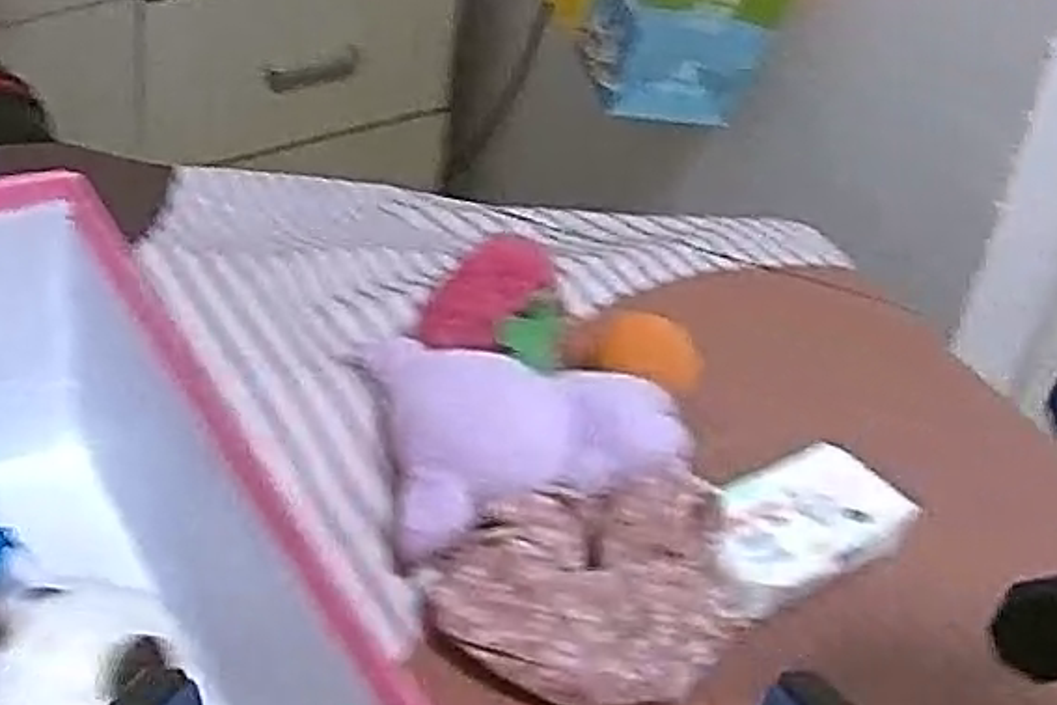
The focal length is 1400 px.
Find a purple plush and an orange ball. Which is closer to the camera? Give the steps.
Purple plush: at (530, 437), depth ~ 46.3 cm
Orange ball: at (642, 349), depth ~ 51.7 cm
Compare the depths: 46.3 < 51.7
Answer: purple plush
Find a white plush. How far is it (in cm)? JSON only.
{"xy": [64, 661], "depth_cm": 31.5}
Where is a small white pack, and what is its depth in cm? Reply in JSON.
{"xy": [819, 521], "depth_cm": 47.0}
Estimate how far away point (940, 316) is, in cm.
95.0
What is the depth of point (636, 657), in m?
0.408
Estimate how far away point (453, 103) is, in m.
1.515
